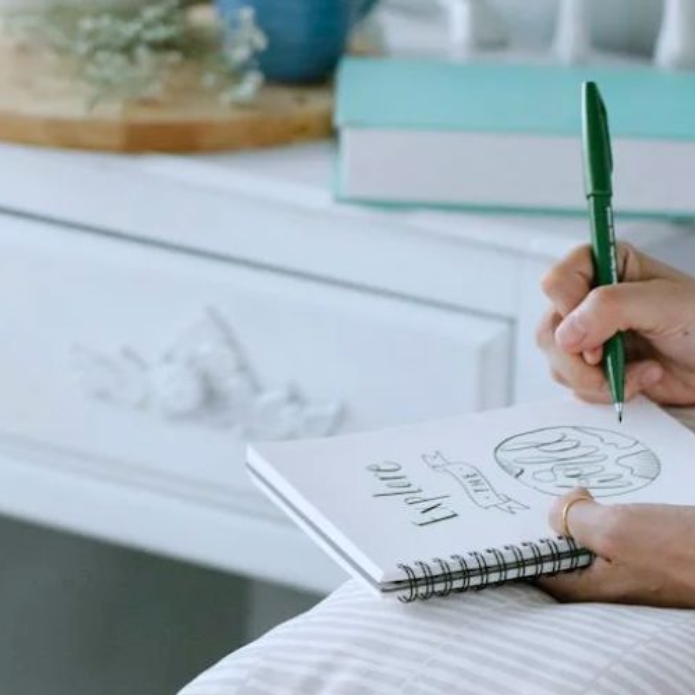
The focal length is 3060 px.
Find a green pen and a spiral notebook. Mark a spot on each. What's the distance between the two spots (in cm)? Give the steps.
Green pen: at (603, 223), depth ≈ 138.1 cm
Spiral notebook: at (490, 490), depth ≈ 127.7 cm
Offset in the image plane ≈ 12.8 cm
Depth offset = 138.1 − 127.7 = 10.4 cm
Straight-line distance = √(offset in the image plane² + depth offset²) = √(12.8² + 10.4²) = 16.5 cm
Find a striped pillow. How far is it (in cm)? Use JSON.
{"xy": [577, 676], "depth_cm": 114.4}
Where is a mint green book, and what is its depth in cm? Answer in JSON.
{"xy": [534, 135], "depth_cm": 165.9}
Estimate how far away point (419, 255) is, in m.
1.68
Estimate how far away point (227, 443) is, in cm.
176.4
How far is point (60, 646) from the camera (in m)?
2.10
